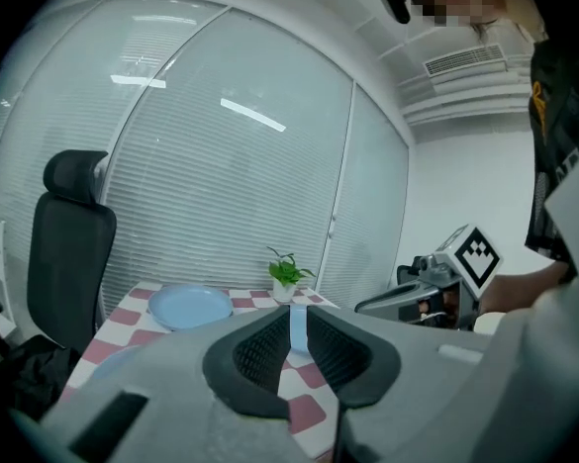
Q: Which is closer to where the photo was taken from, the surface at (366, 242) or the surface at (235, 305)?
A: The surface at (235, 305).
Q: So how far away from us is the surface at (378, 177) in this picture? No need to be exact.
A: 108 centimetres.
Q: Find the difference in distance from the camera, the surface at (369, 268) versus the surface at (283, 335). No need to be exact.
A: 104 centimetres.
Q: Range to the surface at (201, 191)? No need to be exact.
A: 54 centimetres.
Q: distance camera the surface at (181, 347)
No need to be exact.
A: 5 centimetres.
